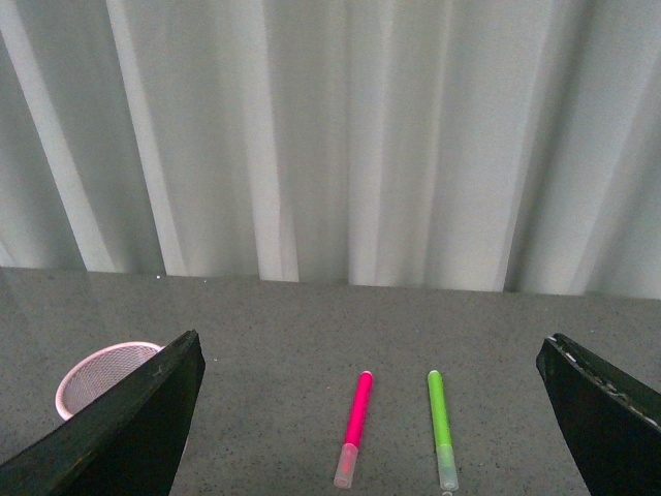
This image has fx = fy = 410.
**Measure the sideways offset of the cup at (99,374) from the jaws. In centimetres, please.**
21 cm to the left

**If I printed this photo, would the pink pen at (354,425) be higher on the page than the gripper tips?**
no

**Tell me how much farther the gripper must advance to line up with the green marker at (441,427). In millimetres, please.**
186 mm

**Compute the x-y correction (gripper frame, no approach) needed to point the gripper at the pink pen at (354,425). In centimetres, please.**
2 cm to the right; 28 cm down

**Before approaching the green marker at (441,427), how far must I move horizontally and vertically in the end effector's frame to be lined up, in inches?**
4 in to the right; 11 in down

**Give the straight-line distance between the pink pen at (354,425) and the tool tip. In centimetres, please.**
34 cm

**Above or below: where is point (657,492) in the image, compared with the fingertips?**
below

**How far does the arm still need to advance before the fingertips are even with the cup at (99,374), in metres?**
0.18 m

